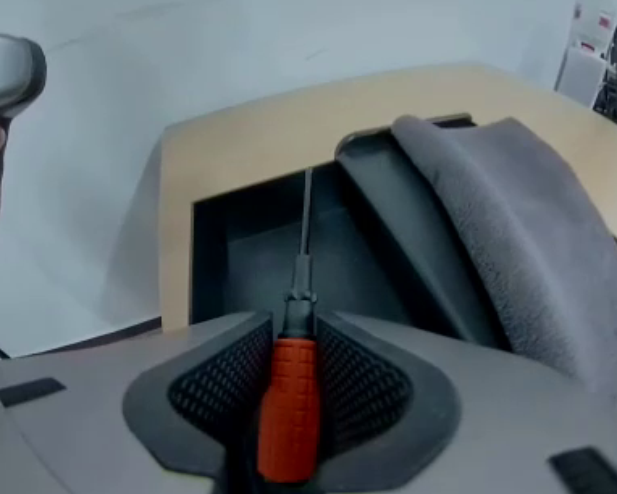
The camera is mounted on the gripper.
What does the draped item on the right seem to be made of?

soft, fuzzy fabric

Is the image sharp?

No, it looks somewhat soft and blurry, especially near the edges.

Tell me if the screwdriver at 289,394 is farther away than the surface at 367,60.

No

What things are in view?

a screwdriver, gripper jaws, a grey cloth, black trays, a tan surface

